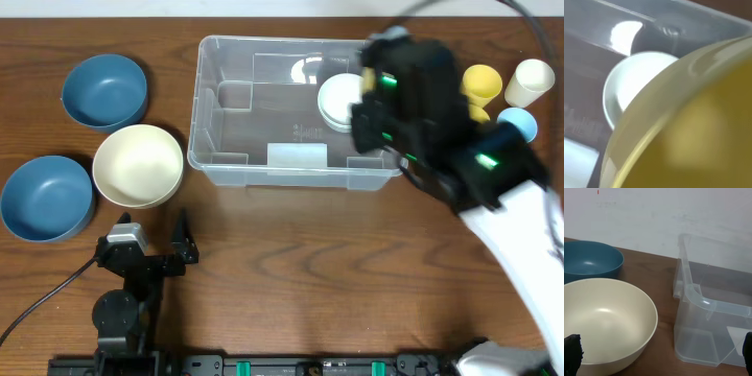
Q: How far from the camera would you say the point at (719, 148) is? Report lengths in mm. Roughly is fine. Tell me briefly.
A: 145 mm.
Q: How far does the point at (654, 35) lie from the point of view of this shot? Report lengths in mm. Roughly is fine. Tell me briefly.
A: 404 mm from the camera.
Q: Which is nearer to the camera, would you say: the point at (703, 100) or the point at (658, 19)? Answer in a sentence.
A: It's the point at (703, 100).
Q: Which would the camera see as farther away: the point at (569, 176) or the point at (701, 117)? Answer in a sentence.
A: The farther one is the point at (569, 176).
